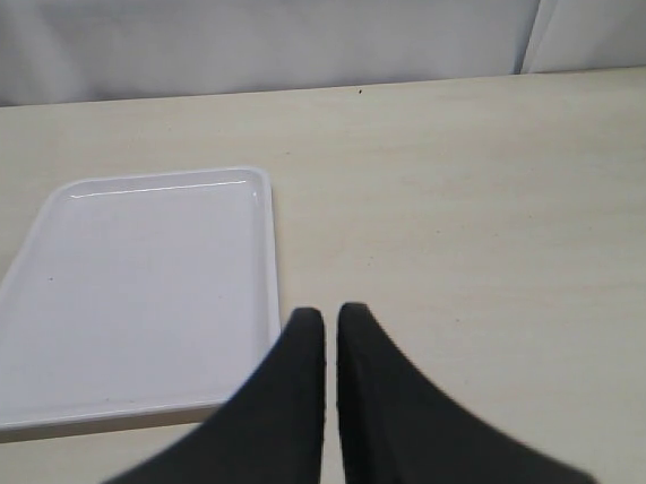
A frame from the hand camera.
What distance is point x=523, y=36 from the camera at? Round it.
65 centimeters

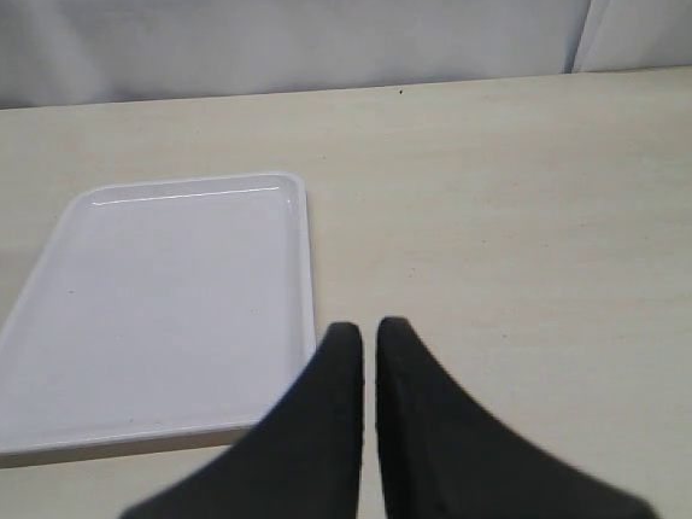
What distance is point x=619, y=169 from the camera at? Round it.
51 centimeters

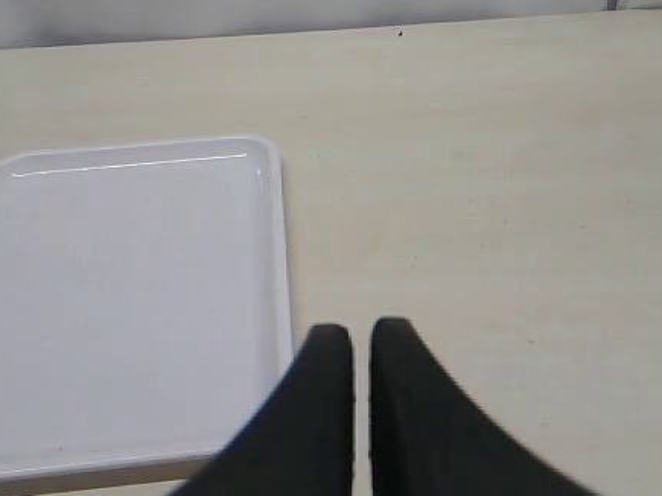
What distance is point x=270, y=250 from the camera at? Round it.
43 centimeters

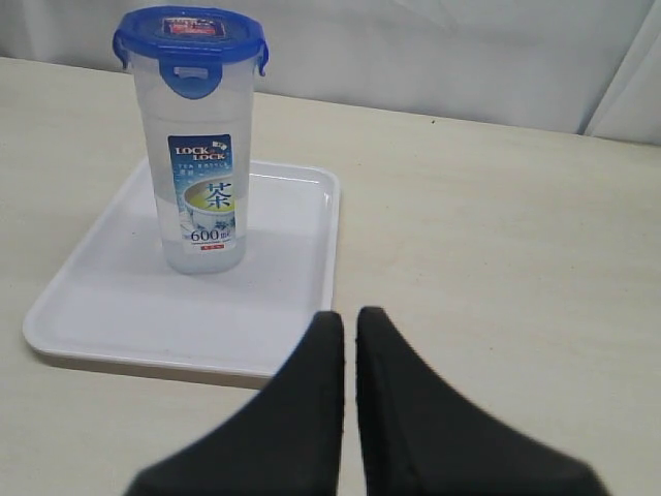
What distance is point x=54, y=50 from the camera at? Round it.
71 centimeters

